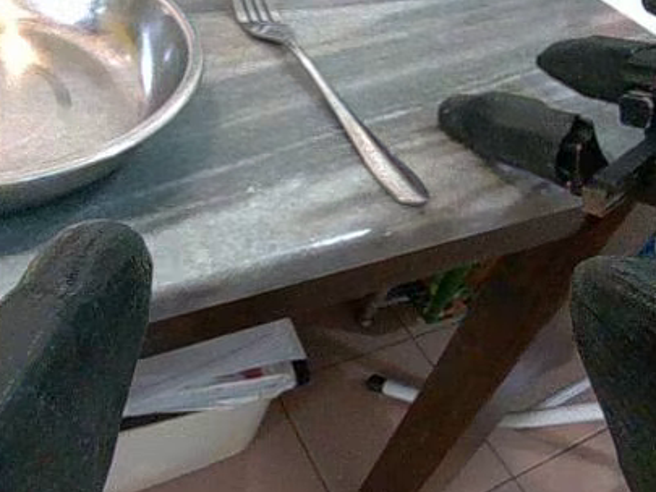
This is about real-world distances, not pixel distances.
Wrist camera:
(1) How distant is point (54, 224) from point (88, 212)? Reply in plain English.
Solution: Going straight from point (88, 212) to point (54, 224) covers 1.1cm.
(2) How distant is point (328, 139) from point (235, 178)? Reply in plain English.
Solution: Going straight from point (235, 178) to point (328, 139) covers 4.8cm.
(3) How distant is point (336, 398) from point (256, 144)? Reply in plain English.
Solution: Going straight from point (256, 144) to point (336, 398) covers 78.8cm.
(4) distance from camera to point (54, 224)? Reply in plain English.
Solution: Point (54, 224) appears at a camera distance of 19.6cm.
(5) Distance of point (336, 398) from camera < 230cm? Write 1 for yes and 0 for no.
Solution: 1
